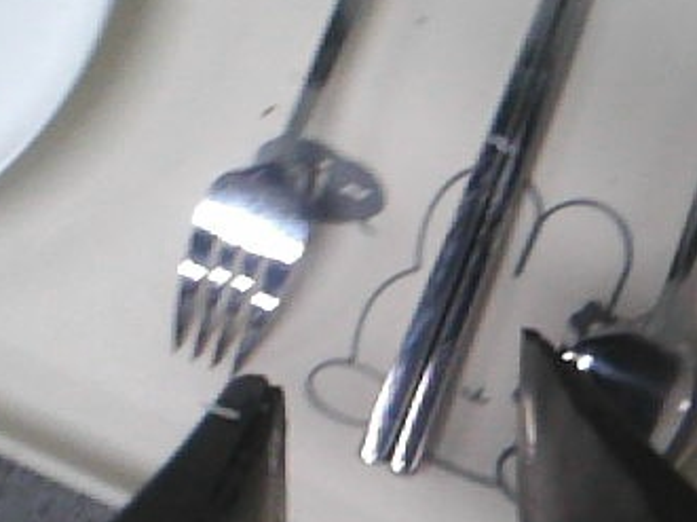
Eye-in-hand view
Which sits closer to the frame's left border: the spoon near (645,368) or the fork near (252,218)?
The fork
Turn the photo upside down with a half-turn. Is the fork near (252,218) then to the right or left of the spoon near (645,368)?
Right
